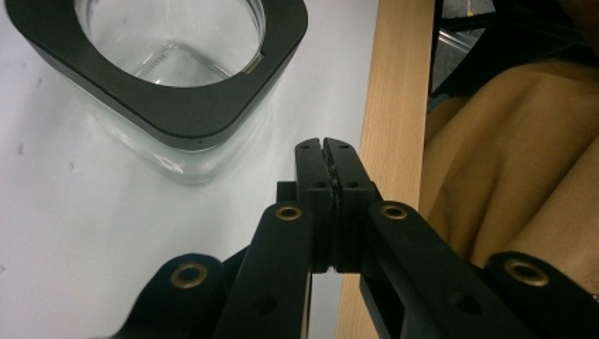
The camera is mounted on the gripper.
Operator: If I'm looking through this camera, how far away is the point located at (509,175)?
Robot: ~22.4 centimetres
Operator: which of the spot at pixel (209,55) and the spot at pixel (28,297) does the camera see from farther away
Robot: the spot at pixel (209,55)
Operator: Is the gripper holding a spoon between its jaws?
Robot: No, the gripper's jaws are closed with no spoon between them.
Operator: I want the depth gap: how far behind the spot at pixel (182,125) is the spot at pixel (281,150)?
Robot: ~9.7 centimetres
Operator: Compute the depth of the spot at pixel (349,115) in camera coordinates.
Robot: ~20.9 centimetres
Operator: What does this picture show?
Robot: A black gripper with closed jaws points over the wooden edge of a white surface, with a clear glass container with a black rim at the upper left and brown fabric at the right.
